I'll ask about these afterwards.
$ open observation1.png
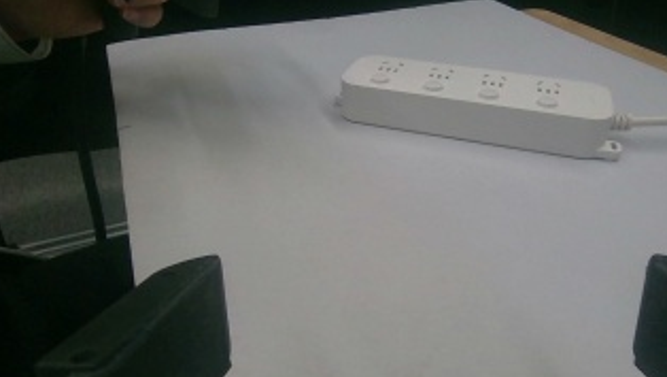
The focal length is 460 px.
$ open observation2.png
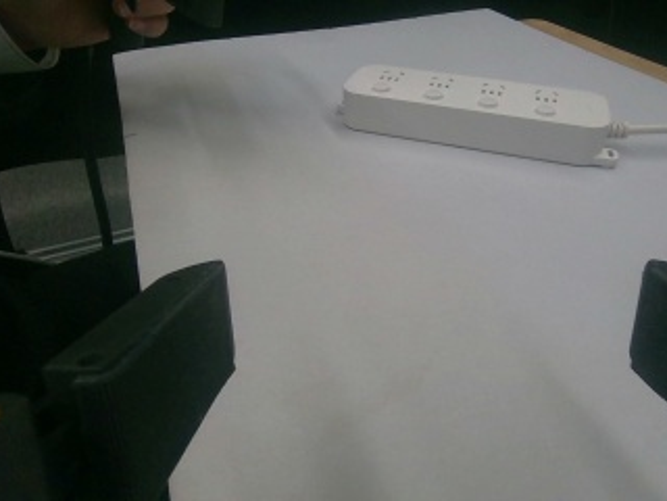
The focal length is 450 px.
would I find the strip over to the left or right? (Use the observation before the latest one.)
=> Right.
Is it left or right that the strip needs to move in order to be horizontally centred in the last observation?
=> Left.
